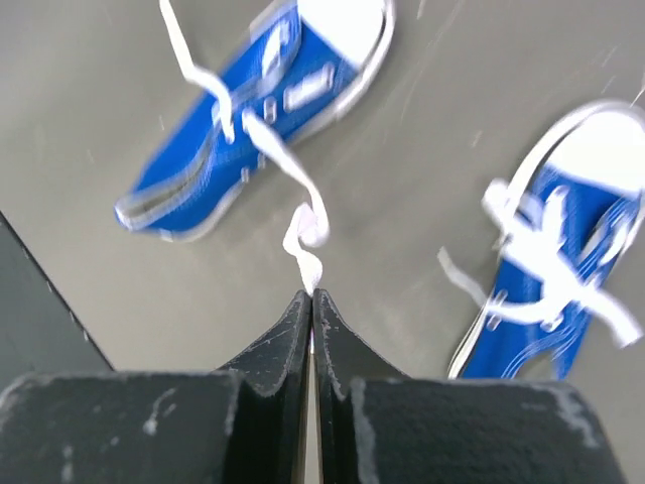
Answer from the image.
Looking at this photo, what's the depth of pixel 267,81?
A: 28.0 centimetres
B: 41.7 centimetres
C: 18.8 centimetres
A
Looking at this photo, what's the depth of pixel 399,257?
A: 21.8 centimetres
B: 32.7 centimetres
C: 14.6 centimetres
B
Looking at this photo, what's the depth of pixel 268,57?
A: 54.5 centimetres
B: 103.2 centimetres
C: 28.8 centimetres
C
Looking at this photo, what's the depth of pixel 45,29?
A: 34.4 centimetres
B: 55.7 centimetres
A
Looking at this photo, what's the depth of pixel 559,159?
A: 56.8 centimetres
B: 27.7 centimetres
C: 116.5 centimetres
B
